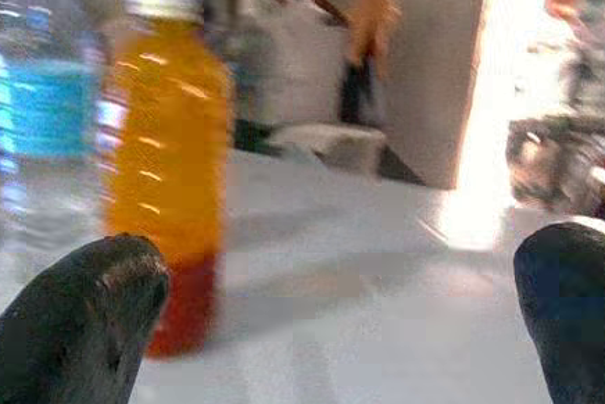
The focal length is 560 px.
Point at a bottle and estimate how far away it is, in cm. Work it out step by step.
Position in the image: (161, 140)
Opposite edges: (100, 162), (224, 169)
Size in the image = sqrt((224 - 100)^2 + (169 - 162)^2) = 124 px
Physical size: about 6.2 cm
Distance = focal length * physical size / size in the image = 560 * 6.2 / 124 = 28.0 cm
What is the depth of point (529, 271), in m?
0.097
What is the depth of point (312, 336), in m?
0.347
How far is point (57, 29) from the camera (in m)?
0.319
